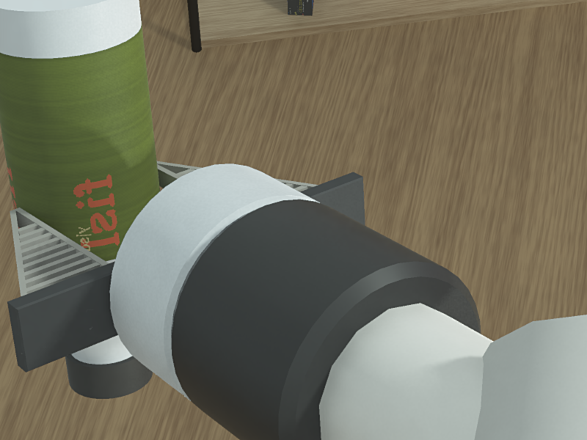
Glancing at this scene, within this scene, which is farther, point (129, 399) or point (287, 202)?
point (129, 399)

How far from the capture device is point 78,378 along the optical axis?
0.528 metres

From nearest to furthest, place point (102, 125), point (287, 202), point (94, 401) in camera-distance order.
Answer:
point (287, 202)
point (102, 125)
point (94, 401)

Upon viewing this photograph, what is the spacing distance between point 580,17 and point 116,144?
6.002 ft

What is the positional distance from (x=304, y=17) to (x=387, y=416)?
1.885 metres

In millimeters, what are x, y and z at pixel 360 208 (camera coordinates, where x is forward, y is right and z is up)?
(486, 22, 4)

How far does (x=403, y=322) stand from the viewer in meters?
0.375

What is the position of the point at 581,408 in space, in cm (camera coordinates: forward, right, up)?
(32.3, 6.1, -4.0)

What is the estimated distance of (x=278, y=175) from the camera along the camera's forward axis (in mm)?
2033

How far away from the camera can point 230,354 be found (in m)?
0.389

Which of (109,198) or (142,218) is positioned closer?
(142,218)

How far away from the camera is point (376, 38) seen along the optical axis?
220.3 cm

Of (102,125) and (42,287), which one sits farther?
(102,125)

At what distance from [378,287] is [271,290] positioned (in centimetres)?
2.8

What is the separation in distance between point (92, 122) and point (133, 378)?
102mm

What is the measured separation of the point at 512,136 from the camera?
2072mm

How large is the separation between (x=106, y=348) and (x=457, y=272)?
1.428m

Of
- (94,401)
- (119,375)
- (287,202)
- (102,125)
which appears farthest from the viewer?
(94,401)

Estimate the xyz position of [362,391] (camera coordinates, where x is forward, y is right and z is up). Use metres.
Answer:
(0.366, 0.017, -0.041)

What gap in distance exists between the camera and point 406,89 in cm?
213.5

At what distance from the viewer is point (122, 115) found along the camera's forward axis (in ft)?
1.567

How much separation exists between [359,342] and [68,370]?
186 mm

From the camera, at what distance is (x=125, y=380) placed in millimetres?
526
